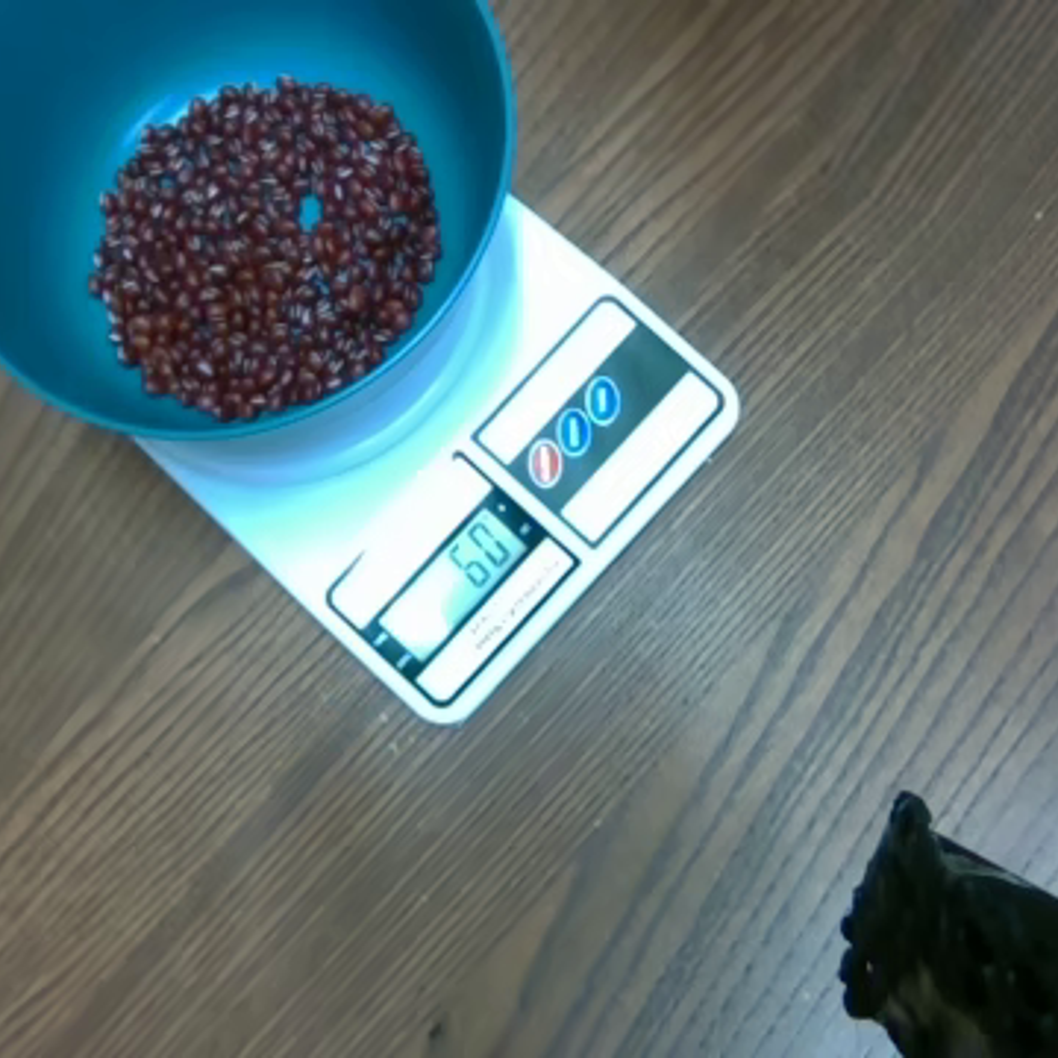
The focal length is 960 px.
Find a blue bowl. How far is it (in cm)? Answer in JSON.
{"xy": [74, 72], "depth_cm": 30.3}
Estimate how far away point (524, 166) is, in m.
0.357
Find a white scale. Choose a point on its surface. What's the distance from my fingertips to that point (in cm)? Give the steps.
Where the fingertips would meet: at (412, 870), depth ~ 9.5 cm
White scale: at (439, 504), depth ~ 32.1 cm
Ahead = object depth - fingertip depth = 32.1 - 9.5 = 22.6 cm
Right of the fingertips ~ 0.7 cm
Down from the fingertips ~ -4.3 cm
Straight-line distance = sqrt(ahead**2 + right**2 + down**2) = sqrt(22.6**2 + 0.7**2 + (-4.3)**2) = 23.0 cm
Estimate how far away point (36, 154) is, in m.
0.305
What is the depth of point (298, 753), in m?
0.335
